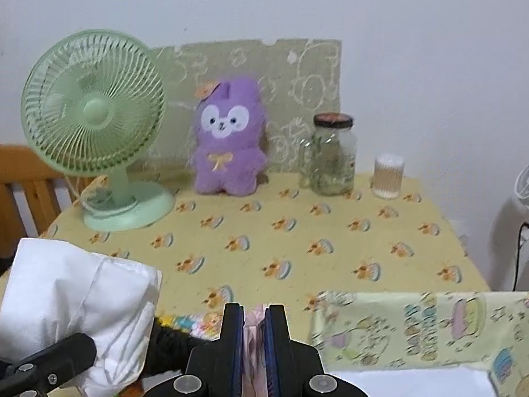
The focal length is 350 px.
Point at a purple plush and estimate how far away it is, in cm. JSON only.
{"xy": [227, 159], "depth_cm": 61.7}
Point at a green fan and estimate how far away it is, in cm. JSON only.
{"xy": [92, 98], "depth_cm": 40.9}
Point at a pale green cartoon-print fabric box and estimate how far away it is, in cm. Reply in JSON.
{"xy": [502, 334], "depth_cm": 24.3}
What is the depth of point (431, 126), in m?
0.651
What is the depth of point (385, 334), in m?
0.258
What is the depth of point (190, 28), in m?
0.603
